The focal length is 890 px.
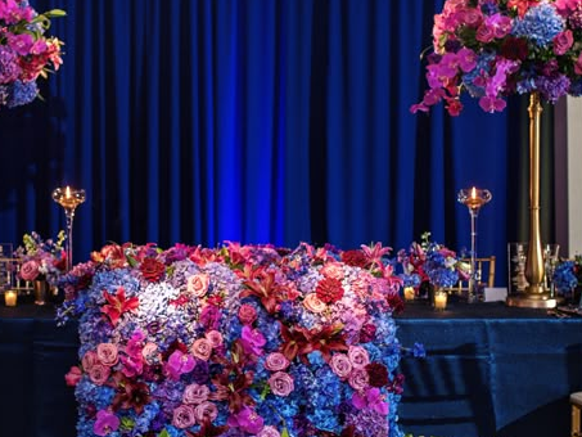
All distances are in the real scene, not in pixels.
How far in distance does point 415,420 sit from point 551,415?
463 mm

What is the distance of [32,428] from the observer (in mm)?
2808

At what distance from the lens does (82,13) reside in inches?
221

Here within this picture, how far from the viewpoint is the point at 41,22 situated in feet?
11.1

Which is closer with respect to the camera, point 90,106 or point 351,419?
point 351,419

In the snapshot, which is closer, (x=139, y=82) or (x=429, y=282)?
(x=429, y=282)

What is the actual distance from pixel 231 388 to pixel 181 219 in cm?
363

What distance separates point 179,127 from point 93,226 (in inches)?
33.1

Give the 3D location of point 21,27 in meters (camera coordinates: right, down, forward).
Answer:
(-1.00, -0.71, 3.26)

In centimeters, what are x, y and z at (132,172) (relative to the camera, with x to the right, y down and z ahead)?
(-102, -29, 566)

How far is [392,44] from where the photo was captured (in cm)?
574

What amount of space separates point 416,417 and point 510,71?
1237 millimetres

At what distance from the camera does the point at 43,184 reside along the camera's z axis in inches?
219

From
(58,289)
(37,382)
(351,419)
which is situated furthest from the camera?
(58,289)

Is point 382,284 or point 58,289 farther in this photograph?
point 58,289

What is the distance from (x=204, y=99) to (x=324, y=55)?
81 cm

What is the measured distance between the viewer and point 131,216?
566 cm

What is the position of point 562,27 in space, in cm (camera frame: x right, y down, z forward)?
(91, -64, 307)

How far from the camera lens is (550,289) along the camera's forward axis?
138 inches

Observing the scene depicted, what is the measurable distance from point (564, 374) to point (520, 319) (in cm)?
24

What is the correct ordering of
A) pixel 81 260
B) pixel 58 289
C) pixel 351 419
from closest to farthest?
pixel 351 419 < pixel 58 289 < pixel 81 260

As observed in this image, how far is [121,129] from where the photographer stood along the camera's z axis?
5.57 metres

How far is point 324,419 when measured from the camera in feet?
7.16
